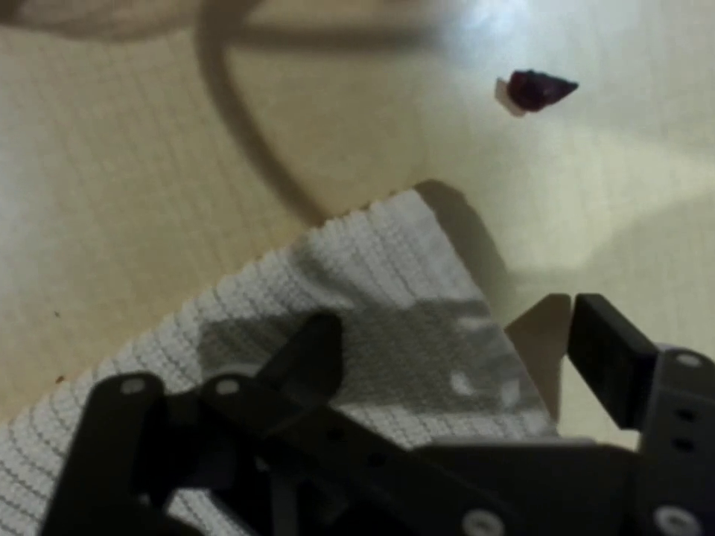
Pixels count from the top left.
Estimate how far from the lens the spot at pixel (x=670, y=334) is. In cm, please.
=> 17.9 centimetres
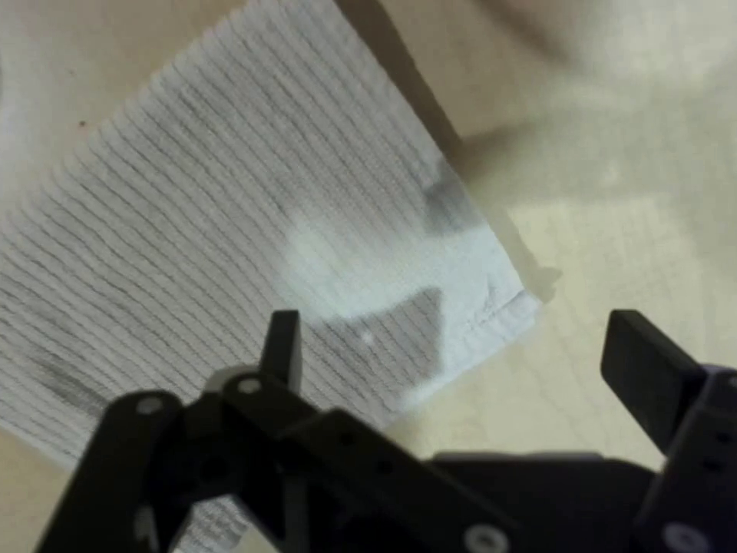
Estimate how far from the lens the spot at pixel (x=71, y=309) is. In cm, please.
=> 22.9 centimetres
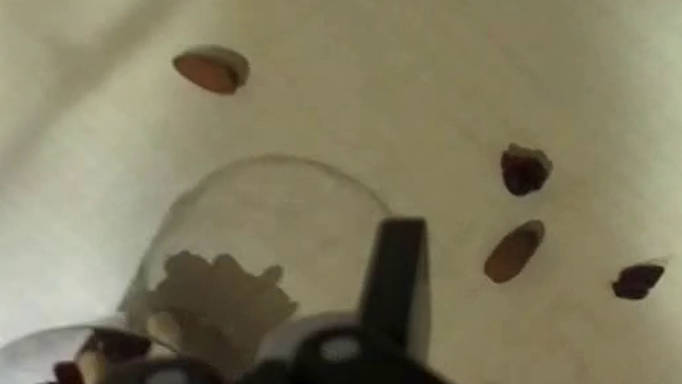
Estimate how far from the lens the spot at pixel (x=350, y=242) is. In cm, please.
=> 34.0 centimetres
